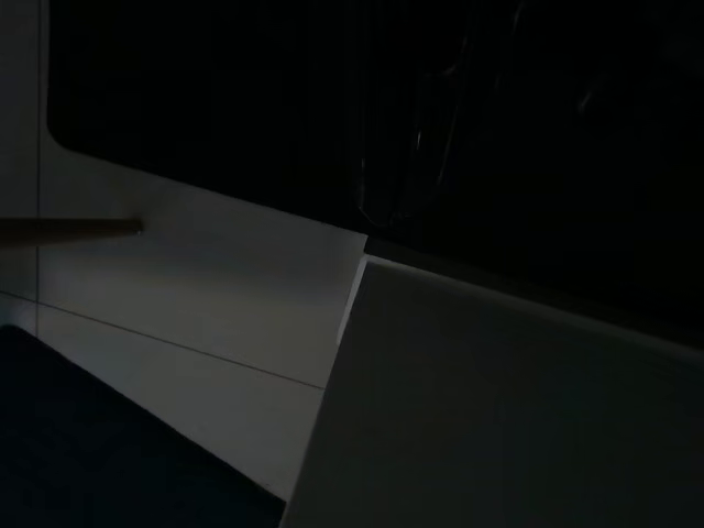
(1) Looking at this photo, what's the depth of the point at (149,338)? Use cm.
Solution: 82.2 cm
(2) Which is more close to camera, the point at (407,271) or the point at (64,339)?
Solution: the point at (407,271)
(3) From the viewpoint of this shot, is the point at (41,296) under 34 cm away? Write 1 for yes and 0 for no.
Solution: 0
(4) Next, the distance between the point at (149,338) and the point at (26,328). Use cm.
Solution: 24.4 cm
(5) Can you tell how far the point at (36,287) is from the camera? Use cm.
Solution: 82.8 cm
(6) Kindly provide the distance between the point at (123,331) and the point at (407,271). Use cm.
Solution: 56.8 cm
